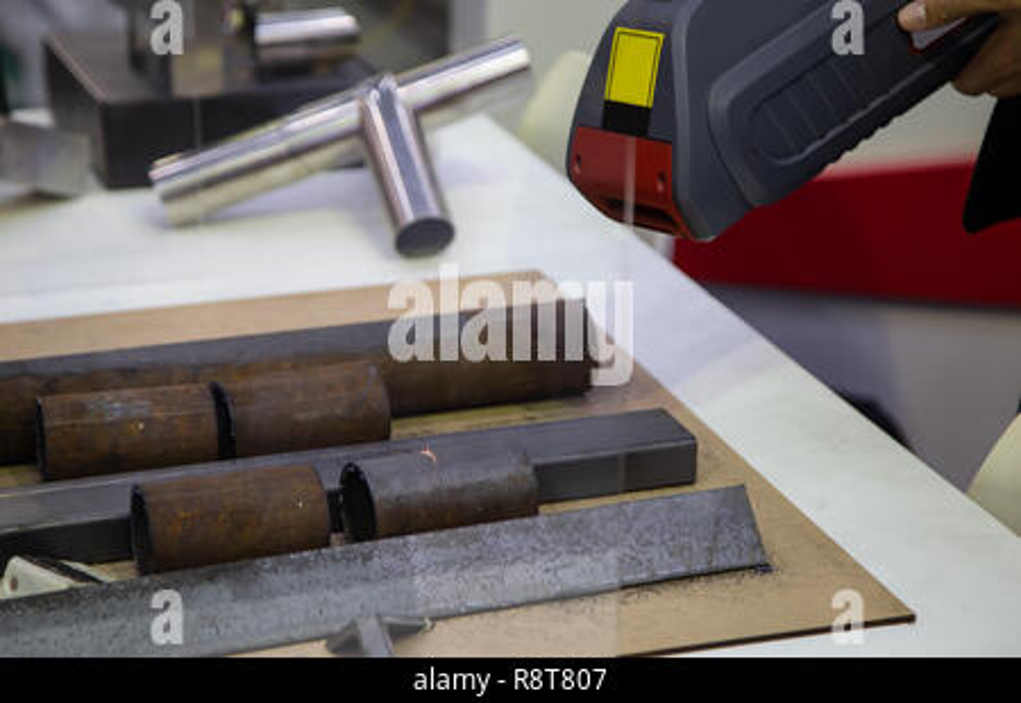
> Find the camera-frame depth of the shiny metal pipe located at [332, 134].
Its depth is about 158.8 centimetres.
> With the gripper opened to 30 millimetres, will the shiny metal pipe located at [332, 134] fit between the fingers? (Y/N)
N
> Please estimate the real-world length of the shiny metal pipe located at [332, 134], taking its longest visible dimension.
I make the shiny metal pipe located at [332, 134] about 27.0 centimetres.
